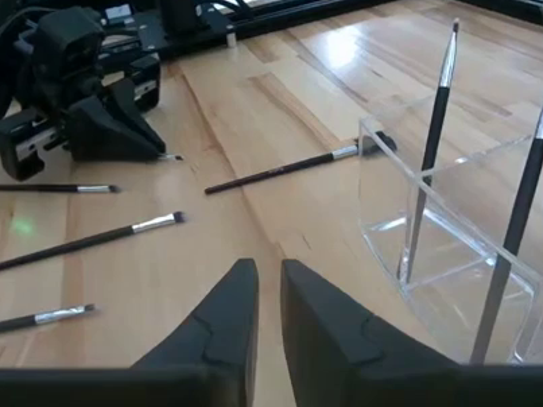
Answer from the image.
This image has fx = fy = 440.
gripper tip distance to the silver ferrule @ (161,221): 22 cm
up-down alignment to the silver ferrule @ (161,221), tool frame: down: 7 cm
